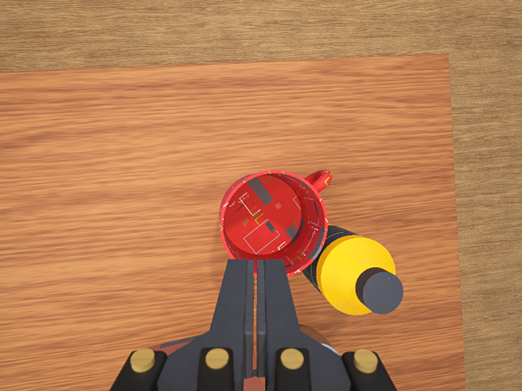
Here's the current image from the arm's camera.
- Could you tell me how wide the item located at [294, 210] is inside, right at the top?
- 0.08 meters
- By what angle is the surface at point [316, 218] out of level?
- 90 deg
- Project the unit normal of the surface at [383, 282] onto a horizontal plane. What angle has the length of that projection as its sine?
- 0 deg
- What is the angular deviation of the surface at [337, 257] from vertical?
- 36 deg
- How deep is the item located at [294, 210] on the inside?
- 0.08 meters
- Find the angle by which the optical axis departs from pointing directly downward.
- 8 deg
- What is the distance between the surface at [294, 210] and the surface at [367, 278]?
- 0.13 meters
